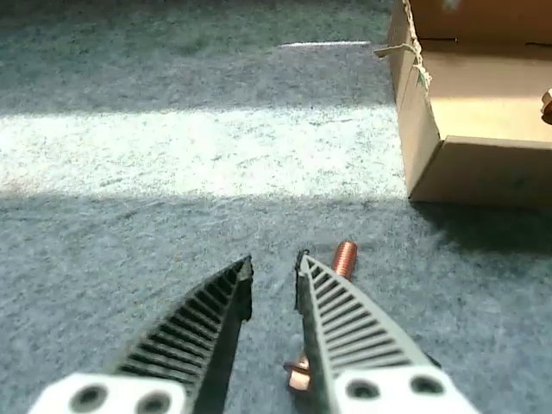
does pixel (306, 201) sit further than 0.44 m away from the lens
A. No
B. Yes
A.
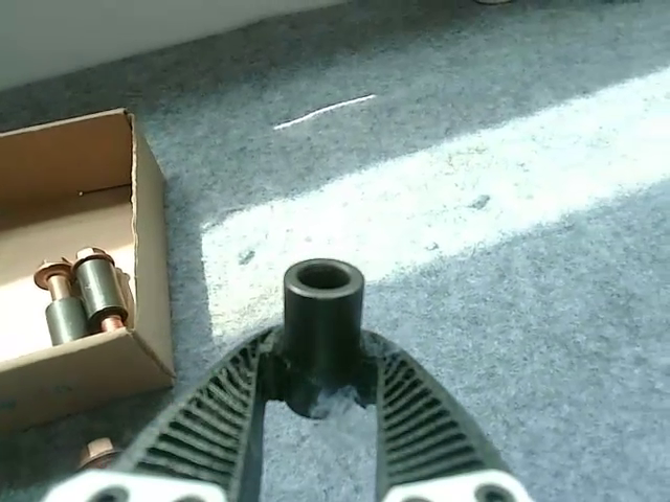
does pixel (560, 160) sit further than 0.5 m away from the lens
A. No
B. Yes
A.
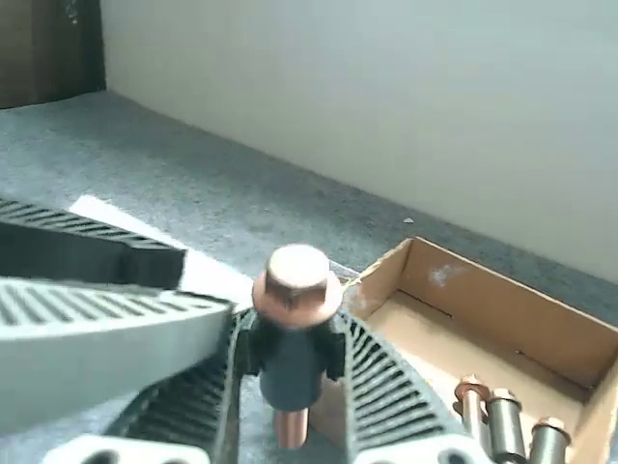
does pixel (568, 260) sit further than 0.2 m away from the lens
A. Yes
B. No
A.
